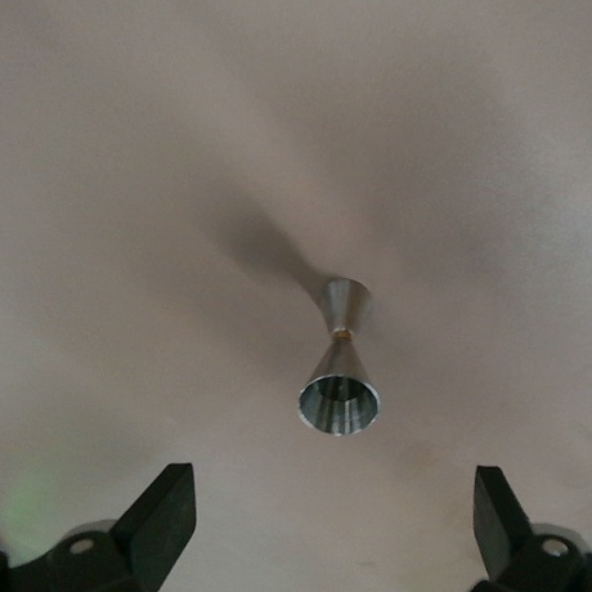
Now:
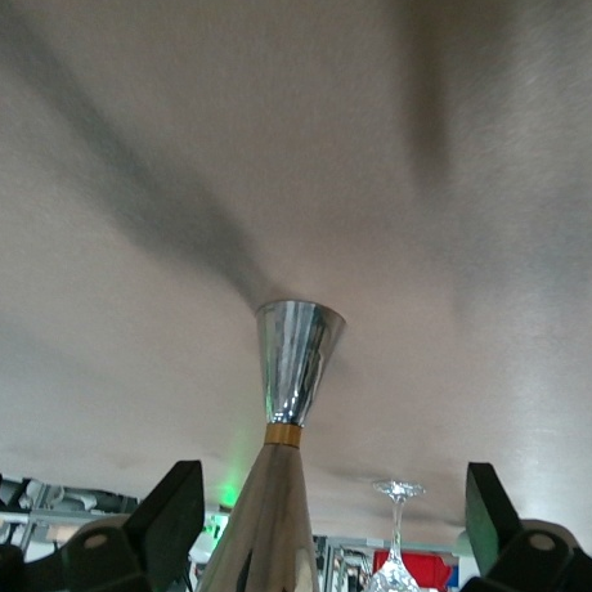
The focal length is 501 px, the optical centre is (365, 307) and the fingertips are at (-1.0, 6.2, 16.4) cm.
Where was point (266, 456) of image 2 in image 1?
[332, 348]
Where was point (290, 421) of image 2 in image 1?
[344, 331]
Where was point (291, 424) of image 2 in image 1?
[346, 330]
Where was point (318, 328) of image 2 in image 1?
[353, 289]
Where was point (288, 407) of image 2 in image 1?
[343, 323]
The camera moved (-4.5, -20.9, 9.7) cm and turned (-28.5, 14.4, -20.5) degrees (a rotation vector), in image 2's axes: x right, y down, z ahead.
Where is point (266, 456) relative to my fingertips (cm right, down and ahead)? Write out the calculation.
Match in image 1: (332, 348)
Lens distortion: small
With the camera's turn undone = (332, 348) rotated by (28.5, -14.4, 20.5) degrees = (226, 42)
Parallax in y = 42 - 456 = -414 px
Pixels from centre = 42 - 307 = -265 px
Depth = (focal length × move down - pixels from centre × move ahead) / parallax = (501 × (-20.9) - (-265) × 9.7) / (-414) = (-10470.9 - (-2570.5)) / (-414) = -7900.4 / (-414) = 19.1 cm
Right of the camera = (x - centre x) × depth / focal length = (266 - 365) × 19.1 / 501 = -3.8 cm
Down from the camera = (y - centre y) × depth / focal length = (456 - 307) × 19.1 / 501 = 5.7 cm
Offset = (right, down, depth) - fingertips = (-3.8, 5.7, 19.1) - (-1.0, 6.2, 16.4) = (-2.8, -0.5, 2.7) cm
Between the fingers? no
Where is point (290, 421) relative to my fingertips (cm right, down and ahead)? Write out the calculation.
Match in image 1: (344, 331)
Lens distortion: small
With the camera's turn undone = (344, 331) rotated by (28.5, -14.4, 20.5) degrees = (245, 28)
Parallax in y = 28 - 421 = -393 px
Pixels from centre = 28 - 307 = -279 px
Depth = (focal length × move down - pixels from centre × move ahead) / parallax = (501 × (-20.9) - (-279) × 9.7) / (-393) = (-10470.9 - (-2706.3)) / (-393) = -7764.6 / (-393) = 19.8 cm
Right of the camera = (x - centre x) × depth / focal length = (290 - 365) × 19.8 / 501 = -3.0 cm
Down from the camera = (y - centre y) × depth / focal length = (421 - 307) × 19.8 / 501 = 4.5 cm
Offset = (right, down, depth) - fingertips = (-3.0, 4.5, 19.8) - (-1.0, 6.2, 16.4) = (-2.0, -1.7, 3.4) cm
Between the fingers? no
